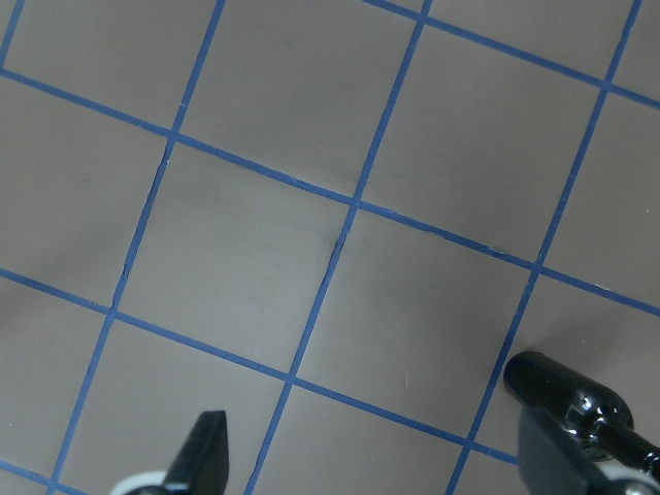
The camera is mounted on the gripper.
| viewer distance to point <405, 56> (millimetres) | 587 |
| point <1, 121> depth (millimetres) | 595 |
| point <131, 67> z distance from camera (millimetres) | 591 |
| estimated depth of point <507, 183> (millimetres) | 591 |
